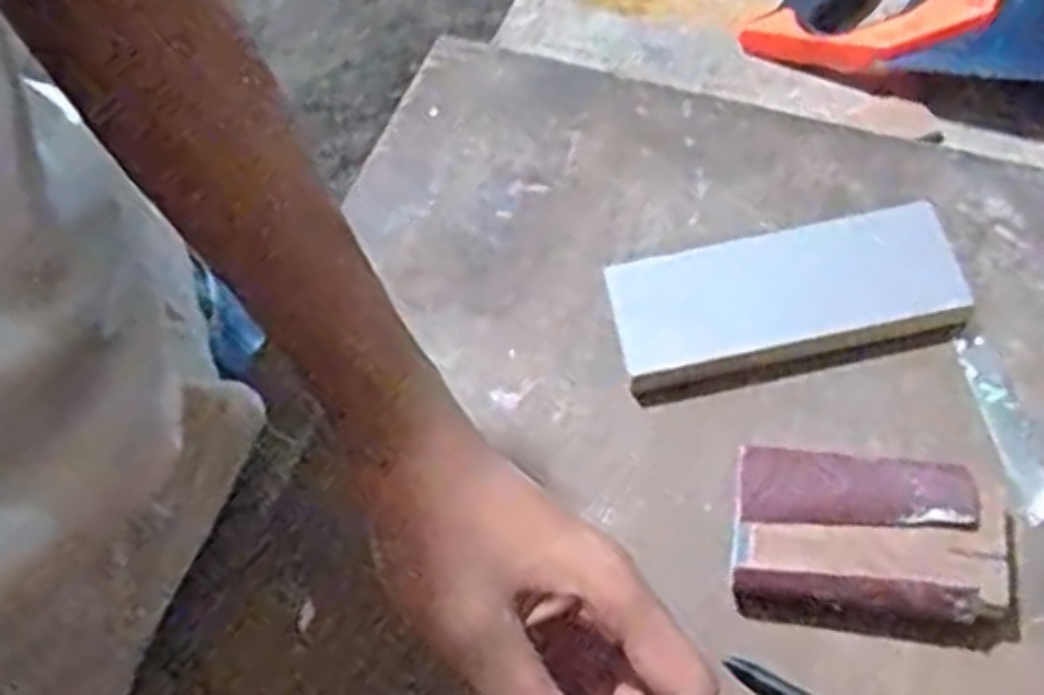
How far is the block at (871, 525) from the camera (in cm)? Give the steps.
Edges: (733, 532), (1011, 557)
Real span ≈ 11.9 cm
Apparent span = √((1011 - 733)² + (557 - 532)²) = 279 px
Focal length ≈ 1100 px
Distance = focal length · real span / apparent span = 1100 · 11.9 / 279 = 46.9 cm
